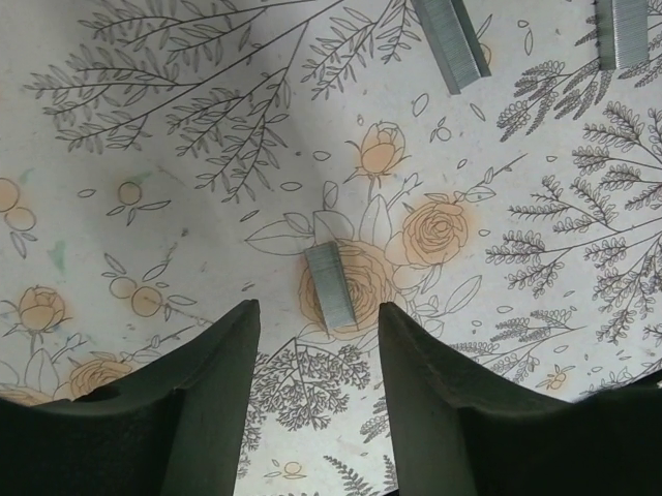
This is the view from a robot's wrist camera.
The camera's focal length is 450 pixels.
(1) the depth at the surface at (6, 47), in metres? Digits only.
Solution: 0.138
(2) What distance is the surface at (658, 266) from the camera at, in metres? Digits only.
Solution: 0.193
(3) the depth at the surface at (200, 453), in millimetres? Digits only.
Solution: 78
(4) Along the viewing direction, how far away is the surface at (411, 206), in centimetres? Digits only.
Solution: 17.0
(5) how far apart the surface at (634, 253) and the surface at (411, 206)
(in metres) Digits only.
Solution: 0.102
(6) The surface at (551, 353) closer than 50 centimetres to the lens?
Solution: yes
